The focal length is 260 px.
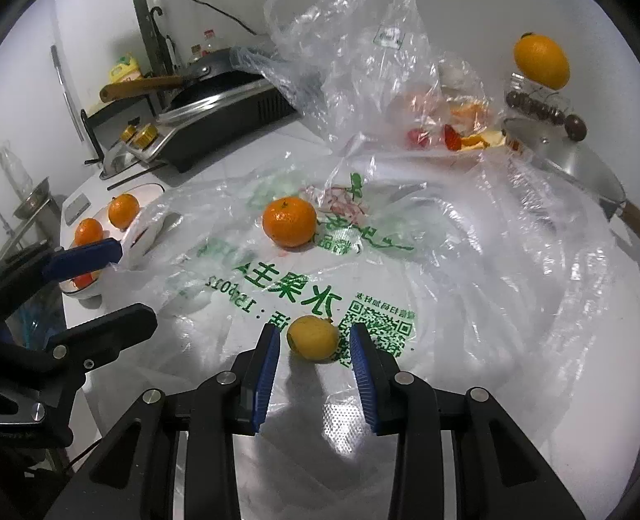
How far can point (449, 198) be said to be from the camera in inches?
4.87

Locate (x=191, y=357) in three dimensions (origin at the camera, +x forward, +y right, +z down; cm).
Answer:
(14.4, -8.4, 6.4)

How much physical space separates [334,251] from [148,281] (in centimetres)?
15.5

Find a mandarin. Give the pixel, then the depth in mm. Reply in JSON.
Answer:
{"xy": [289, 221], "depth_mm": 177}

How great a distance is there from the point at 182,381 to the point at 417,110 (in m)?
0.323

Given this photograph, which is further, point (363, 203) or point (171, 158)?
point (171, 158)

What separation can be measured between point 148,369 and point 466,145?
0.374m

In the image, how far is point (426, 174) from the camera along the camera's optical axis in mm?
139

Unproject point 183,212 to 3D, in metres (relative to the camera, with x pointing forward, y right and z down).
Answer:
(0.183, -0.110, -0.039)

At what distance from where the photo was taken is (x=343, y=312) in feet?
0.512

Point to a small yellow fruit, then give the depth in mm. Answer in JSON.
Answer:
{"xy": [314, 338], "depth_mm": 125}

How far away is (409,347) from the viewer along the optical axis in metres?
0.134

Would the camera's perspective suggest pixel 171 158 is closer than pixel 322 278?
No

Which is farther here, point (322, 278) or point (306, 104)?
point (306, 104)

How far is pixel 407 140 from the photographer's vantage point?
249mm

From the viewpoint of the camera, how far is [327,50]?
221 millimetres

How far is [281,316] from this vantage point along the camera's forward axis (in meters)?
0.159

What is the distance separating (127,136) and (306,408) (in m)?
0.586

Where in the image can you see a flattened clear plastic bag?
(463,282)

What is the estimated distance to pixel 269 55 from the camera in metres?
0.346
